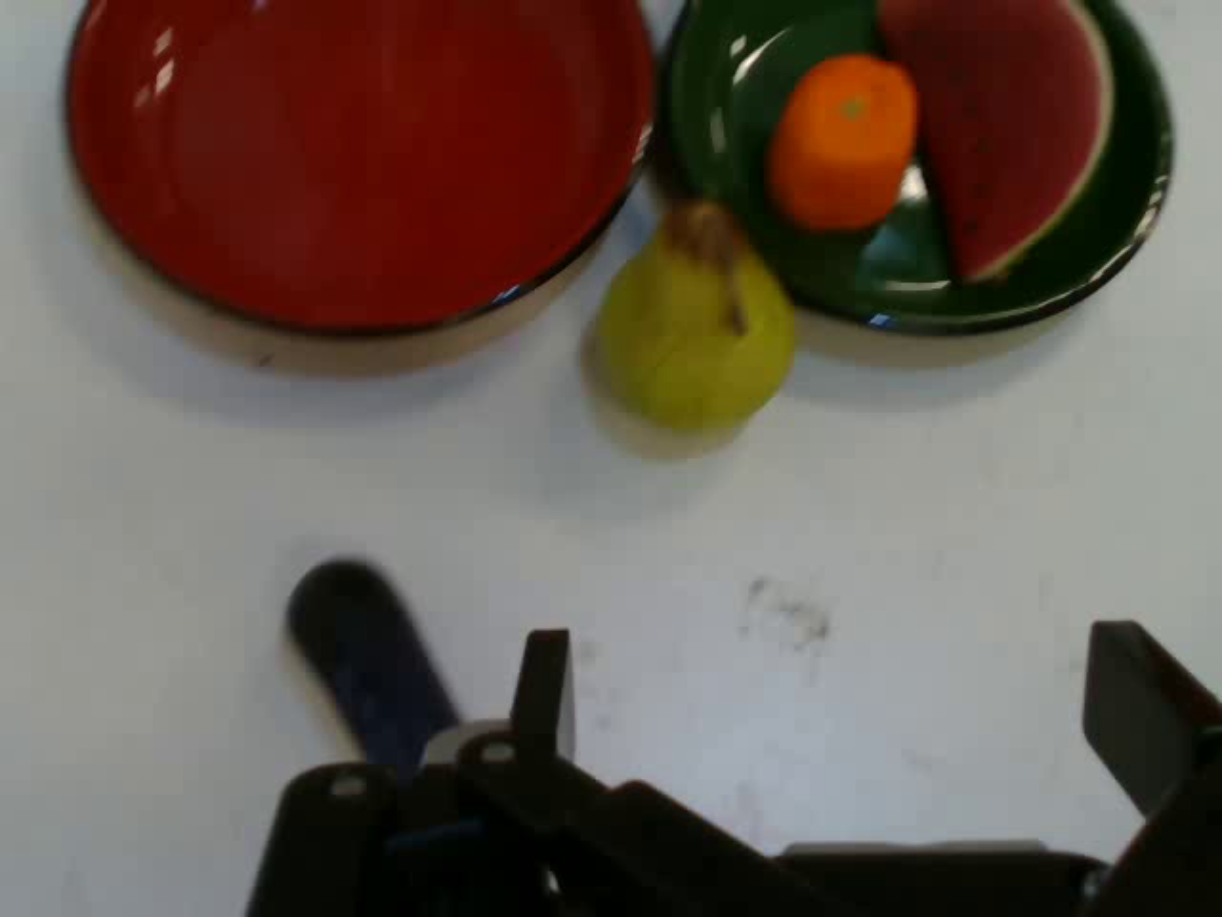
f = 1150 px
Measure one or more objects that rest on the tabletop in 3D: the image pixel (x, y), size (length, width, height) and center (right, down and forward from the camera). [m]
- green pear: [695, 333], [0.072, 0.058, 0.090], [0.030, -0.043, 0.440] m

